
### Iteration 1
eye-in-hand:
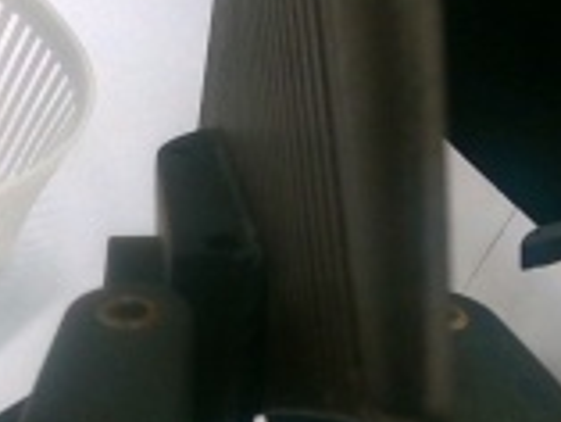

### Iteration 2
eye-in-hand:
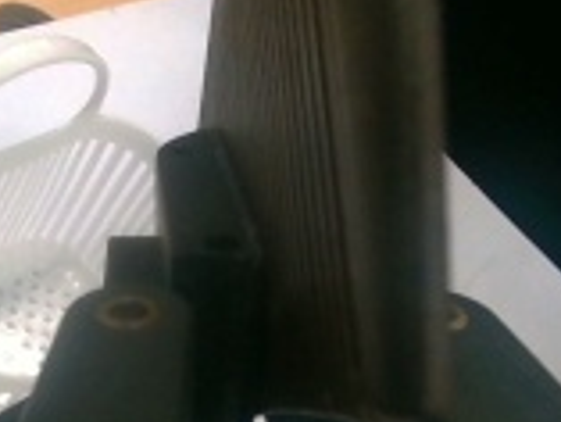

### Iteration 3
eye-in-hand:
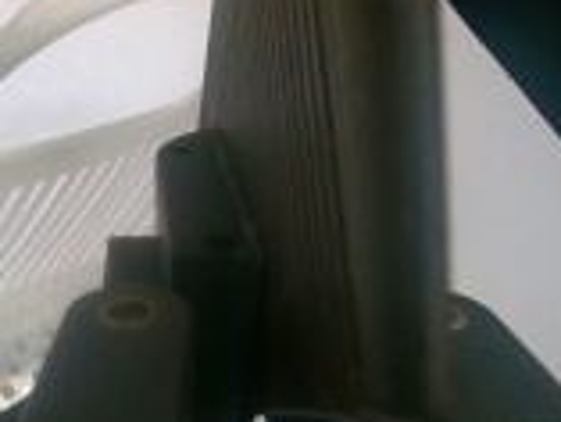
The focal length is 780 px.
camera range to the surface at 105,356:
0.07 m
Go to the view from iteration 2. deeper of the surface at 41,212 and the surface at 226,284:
The surface at 41,212
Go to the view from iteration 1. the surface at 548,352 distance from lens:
0.53 m
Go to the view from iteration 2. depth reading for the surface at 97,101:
0.30 m
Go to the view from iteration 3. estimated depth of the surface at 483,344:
0.08 m
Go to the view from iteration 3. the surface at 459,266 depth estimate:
0.40 m
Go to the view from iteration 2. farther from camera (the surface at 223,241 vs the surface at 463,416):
The surface at 223,241
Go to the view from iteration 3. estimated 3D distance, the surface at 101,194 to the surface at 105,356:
0.14 m
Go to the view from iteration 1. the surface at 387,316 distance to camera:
0.06 m
